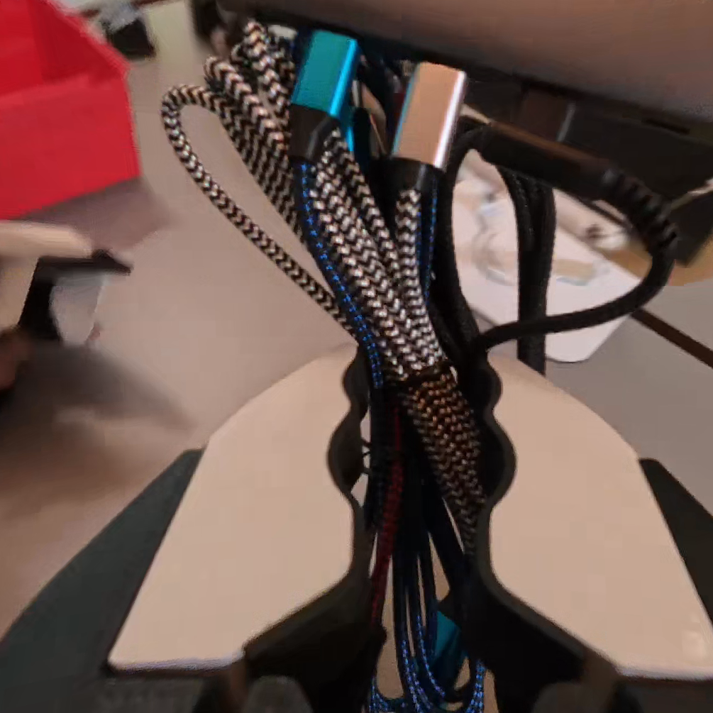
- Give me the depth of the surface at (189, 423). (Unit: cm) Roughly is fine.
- 42 cm
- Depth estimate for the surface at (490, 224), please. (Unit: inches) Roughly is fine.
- 22 in
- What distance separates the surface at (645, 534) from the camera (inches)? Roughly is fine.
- 3 in
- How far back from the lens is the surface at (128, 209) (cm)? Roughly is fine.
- 57 cm
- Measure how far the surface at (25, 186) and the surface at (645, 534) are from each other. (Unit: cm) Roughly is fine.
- 58 cm
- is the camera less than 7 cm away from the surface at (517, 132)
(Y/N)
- N
